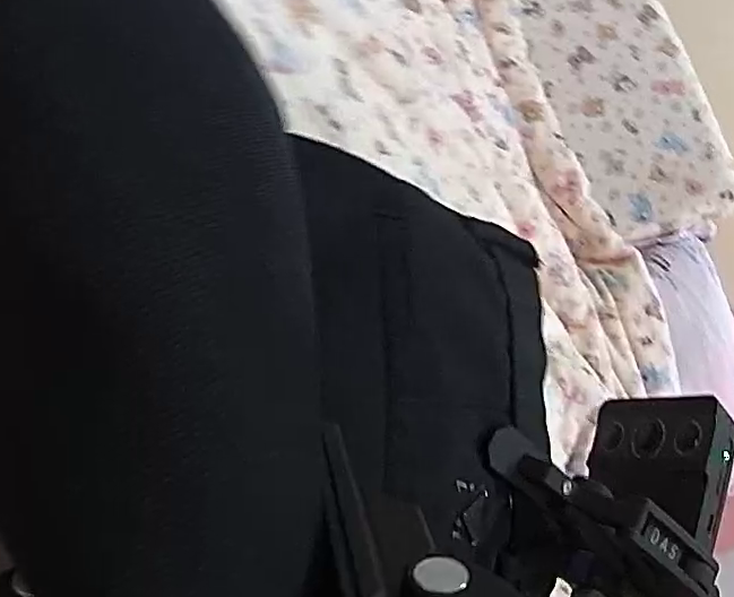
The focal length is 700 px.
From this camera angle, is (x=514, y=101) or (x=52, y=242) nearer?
(x=52, y=242)

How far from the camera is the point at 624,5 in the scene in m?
1.097

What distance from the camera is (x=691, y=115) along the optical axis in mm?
1046

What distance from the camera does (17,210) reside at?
0.072 metres

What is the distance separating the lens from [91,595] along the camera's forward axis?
2.65 inches

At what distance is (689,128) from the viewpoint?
104.2 cm

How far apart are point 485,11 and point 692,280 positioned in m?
0.521

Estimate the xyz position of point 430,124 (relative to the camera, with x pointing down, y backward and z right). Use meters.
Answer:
(-0.158, -0.626, 0.061)

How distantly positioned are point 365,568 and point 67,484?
0.039 m

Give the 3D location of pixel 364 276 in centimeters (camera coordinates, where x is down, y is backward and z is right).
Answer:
(-0.8, -24.4, -0.1)

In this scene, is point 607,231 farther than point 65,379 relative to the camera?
Yes

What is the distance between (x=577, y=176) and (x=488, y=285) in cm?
75.5

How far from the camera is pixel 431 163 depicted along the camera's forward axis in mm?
619

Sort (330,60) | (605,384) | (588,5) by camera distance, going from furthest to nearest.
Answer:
(588,5)
(605,384)
(330,60)

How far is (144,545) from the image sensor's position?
7.0 centimetres

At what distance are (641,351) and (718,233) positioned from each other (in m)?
0.364

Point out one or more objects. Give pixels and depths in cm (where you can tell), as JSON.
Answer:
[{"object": "pillow", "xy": [620, 48], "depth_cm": 108.2}, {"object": "black pants", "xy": [88, 262]}]

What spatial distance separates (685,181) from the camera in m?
1.029
